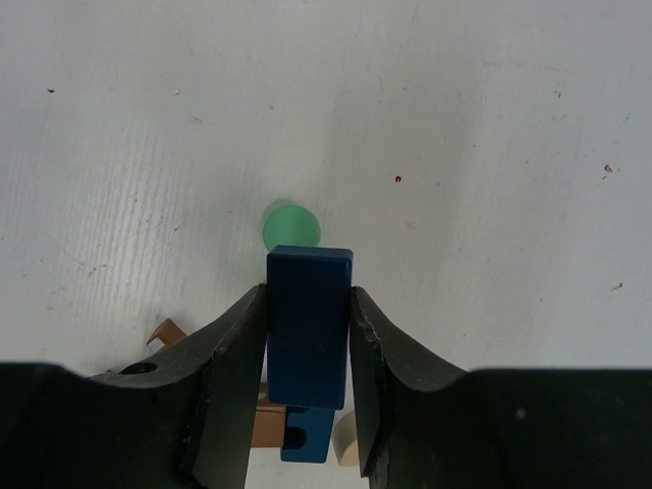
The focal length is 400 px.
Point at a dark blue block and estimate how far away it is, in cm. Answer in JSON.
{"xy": [309, 336], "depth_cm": 14.2}
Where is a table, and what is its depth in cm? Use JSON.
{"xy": [489, 122], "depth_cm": 27.0}
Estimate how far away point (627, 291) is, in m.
0.309
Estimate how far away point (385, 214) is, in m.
0.268
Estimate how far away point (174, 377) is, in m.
0.066
